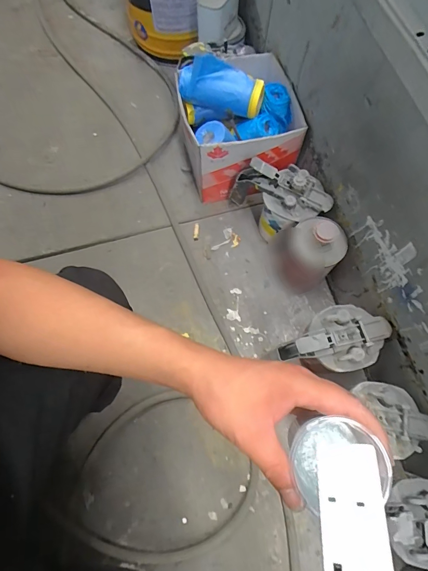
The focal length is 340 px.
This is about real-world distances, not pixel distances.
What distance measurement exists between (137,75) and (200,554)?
1103 mm

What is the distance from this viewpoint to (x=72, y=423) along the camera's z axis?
37.8 centimetres

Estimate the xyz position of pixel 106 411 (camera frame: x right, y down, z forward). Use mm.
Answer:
(-201, 235, 642)

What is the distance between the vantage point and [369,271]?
0.58 meters

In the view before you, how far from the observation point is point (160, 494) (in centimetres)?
60.1

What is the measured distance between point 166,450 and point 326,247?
1.508 feet

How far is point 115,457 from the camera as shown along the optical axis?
61.5 centimetres

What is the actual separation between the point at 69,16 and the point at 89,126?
20.30 inches

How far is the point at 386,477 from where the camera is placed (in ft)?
0.75

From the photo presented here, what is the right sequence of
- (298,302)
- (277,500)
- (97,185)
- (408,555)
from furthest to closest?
(97,185) → (298,302) → (277,500) → (408,555)

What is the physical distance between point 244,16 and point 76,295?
796 mm

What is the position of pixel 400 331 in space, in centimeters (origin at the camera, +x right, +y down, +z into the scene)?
(29.2, 7.1, 53.6)

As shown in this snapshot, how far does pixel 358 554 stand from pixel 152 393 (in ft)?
1.70

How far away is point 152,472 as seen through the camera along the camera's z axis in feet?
2.00

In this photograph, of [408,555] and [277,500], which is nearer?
[408,555]

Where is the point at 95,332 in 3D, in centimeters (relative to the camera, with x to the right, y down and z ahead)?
(-9.9, 3.9, 28.5)

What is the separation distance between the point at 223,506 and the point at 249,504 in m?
0.04

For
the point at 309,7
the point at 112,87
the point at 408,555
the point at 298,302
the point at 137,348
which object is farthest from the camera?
the point at 112,87

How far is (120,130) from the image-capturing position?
84.3cm

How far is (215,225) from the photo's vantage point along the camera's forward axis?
30.51 inches

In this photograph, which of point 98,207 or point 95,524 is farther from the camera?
point 98,207

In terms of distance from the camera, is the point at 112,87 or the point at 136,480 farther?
the point at 112,87

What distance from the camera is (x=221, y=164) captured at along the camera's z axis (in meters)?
0.68
